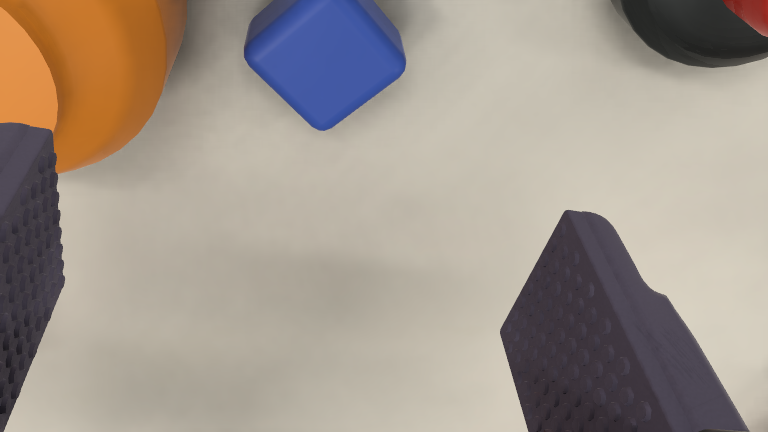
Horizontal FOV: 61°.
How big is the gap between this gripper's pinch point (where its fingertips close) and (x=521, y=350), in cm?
5.0

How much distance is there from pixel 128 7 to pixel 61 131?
1.64 inches

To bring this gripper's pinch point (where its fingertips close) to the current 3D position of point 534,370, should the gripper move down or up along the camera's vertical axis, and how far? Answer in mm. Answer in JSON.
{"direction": "down", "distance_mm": 25}

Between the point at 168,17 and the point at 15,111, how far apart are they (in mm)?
56

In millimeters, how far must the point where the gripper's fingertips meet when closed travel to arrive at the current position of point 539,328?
49

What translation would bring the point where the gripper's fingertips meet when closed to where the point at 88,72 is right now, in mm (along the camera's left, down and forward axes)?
(70, -47, 55)

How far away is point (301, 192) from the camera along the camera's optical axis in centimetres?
29.6

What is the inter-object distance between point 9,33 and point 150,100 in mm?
52

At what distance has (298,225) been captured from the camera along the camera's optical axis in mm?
308

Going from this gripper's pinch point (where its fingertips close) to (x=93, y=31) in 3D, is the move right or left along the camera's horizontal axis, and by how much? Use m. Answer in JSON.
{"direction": "left", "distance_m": 0.067}

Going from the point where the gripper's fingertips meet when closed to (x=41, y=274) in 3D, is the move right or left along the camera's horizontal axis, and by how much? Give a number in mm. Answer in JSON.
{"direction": "left", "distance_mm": 46}

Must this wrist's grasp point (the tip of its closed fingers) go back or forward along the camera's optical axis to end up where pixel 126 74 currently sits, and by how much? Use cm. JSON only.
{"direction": "forward", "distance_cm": 6.4}

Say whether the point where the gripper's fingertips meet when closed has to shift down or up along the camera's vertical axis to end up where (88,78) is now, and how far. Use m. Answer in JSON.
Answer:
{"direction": "up", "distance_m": 0.046}

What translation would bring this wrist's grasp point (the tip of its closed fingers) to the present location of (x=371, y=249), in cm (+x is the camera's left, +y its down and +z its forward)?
(-0.8, 1.1, 19.1)

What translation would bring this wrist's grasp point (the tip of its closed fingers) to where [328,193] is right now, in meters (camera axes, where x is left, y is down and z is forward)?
(0.011, -0.016, 0.167)

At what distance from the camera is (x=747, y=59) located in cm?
24.5

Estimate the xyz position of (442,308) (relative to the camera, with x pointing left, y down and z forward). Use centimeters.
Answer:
(-3.2, 5.0, 35.3)

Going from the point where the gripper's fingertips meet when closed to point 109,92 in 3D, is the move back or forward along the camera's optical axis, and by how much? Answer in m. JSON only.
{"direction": "forward", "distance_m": 0.064}

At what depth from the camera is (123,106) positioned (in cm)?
20.1

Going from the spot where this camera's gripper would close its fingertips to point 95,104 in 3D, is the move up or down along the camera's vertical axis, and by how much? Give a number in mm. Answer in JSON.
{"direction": "up", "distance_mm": 39}
